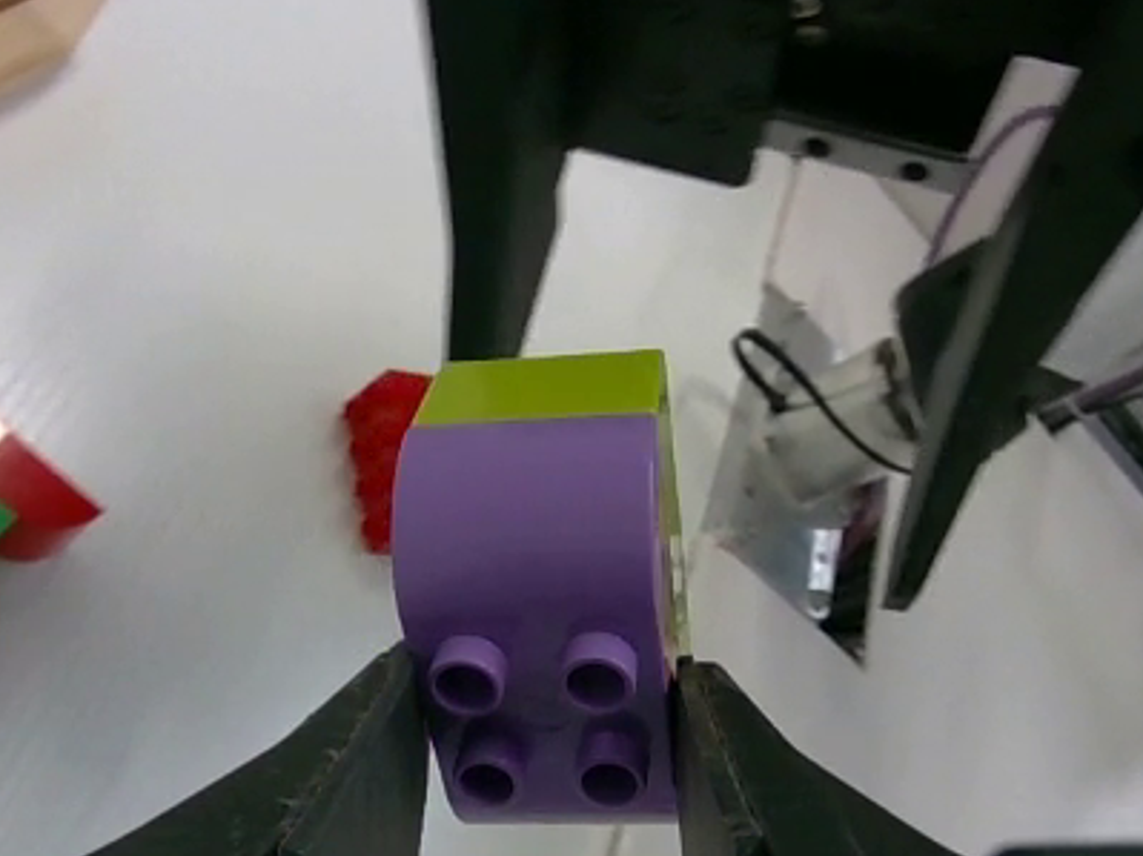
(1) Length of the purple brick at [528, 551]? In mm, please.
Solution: 52
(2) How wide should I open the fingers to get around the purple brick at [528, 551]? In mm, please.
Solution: 32
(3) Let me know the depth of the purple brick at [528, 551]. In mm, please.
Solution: 132
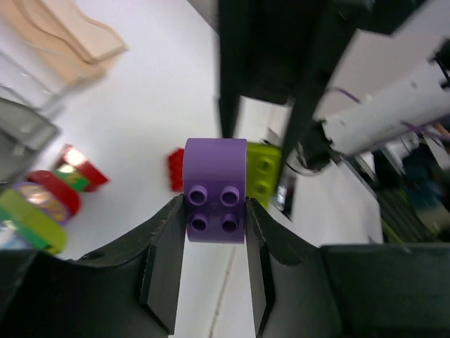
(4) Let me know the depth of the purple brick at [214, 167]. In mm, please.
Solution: 134
